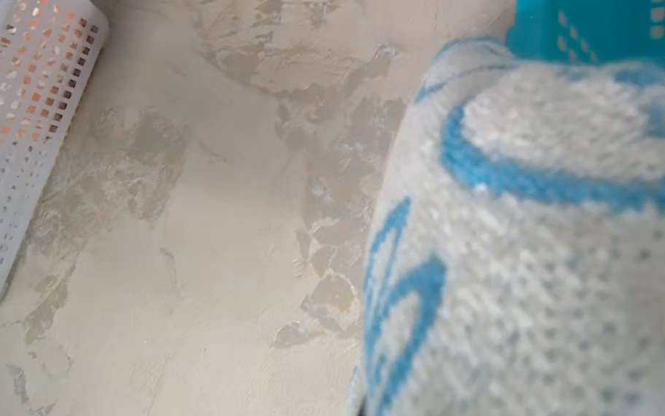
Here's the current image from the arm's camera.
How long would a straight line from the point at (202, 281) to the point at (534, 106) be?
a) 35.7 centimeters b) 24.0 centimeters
a)
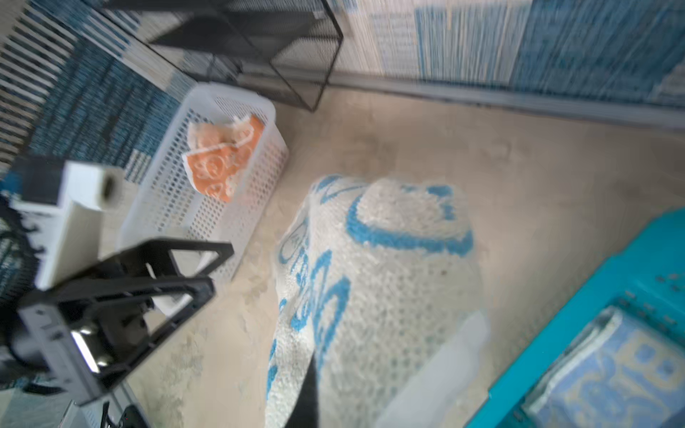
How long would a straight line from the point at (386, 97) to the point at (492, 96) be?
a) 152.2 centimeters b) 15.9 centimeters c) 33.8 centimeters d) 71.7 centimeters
b)
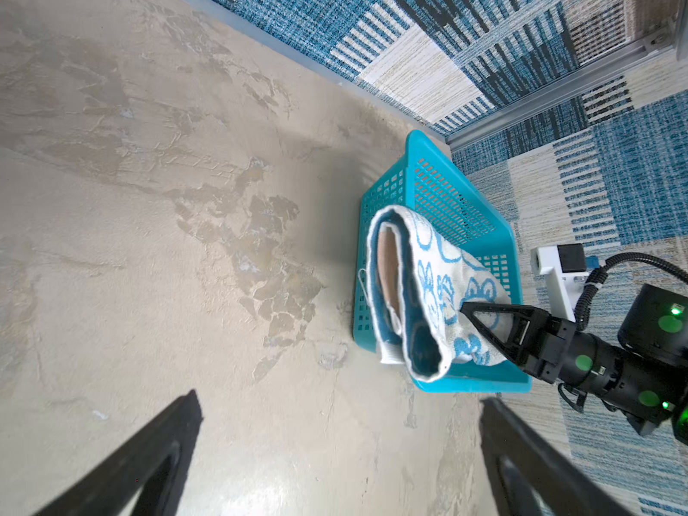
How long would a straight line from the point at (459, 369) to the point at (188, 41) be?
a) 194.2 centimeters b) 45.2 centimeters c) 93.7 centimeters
b)
